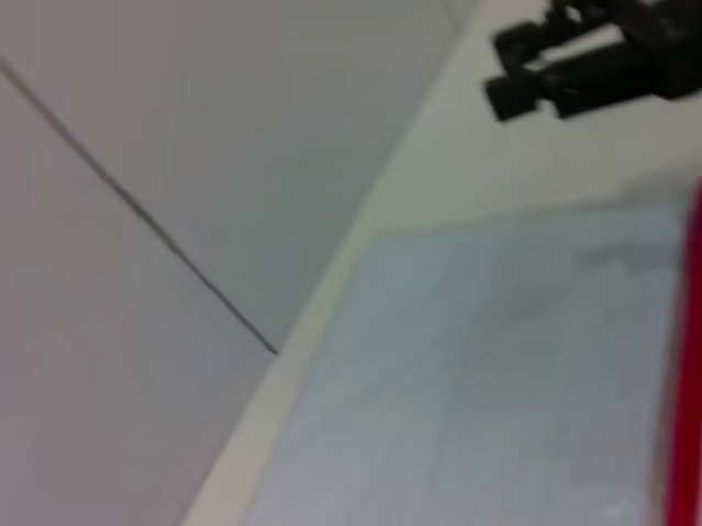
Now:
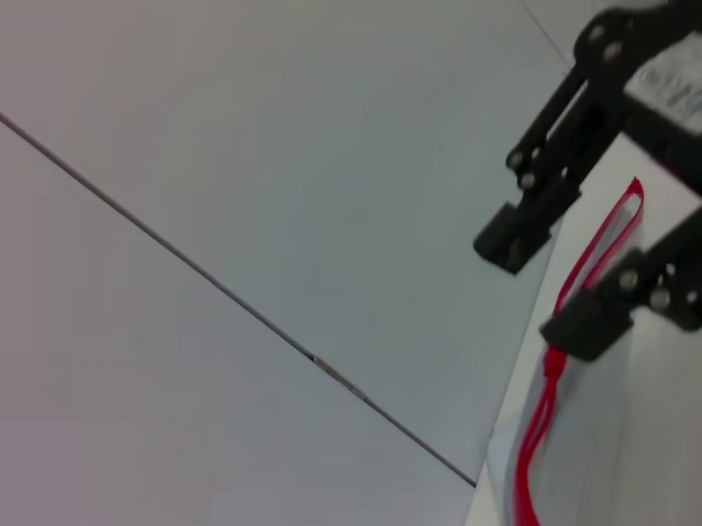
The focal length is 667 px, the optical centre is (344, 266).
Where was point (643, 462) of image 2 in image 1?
[421, 322]
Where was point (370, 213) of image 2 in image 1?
[183, 39]
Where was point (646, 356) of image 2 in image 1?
[440, 232]
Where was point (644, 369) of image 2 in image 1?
[436, 243]
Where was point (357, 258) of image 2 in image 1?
[162, 83]
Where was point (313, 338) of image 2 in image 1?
[101, 156]
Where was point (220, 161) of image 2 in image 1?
out of view
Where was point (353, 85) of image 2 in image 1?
out of view
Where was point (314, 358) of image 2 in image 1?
[100, 177]
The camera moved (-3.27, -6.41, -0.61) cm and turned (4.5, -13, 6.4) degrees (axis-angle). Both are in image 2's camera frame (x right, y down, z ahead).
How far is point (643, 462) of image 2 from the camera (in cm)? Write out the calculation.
In image 1: (421, 322)
Lens distortion: small
Corrected for the turn = (421, 322) rotated by (-4.5, 13, -6.4) degrees = (592, 362)
Shift in y = 362 − 462 = -100 px
Pixels from centre = 362 − 266 = 96 px
Depth = (focal length × move down − pixels from centre × move ahead) / shift = (667 × (-6.41) − 96 × (-0.61)) / (-100) = (-4275.47 − (-58.56)) / (-100) = -4216.91 / (-100) = 42.2 cm
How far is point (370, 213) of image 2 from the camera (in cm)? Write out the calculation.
In image 1: (183, 39)
Lens distortion: small
Corrected for the turn = (183, 39) rotated by (-4.5, 13, -6.4) degrees = (319, 112)
Shift in y = 112 − 213 = -101 px
Pixels from centre = 112 − 266 = -154 px
Depth = (focal length × move down − pixels from centre × move ahead) / shift = (667 × (-6.41) − (-154) × (-0.61)) / (-101) = (-4275.47 − 93.94) / (-101) = -4369.41 / (-101) = 43.3 cm
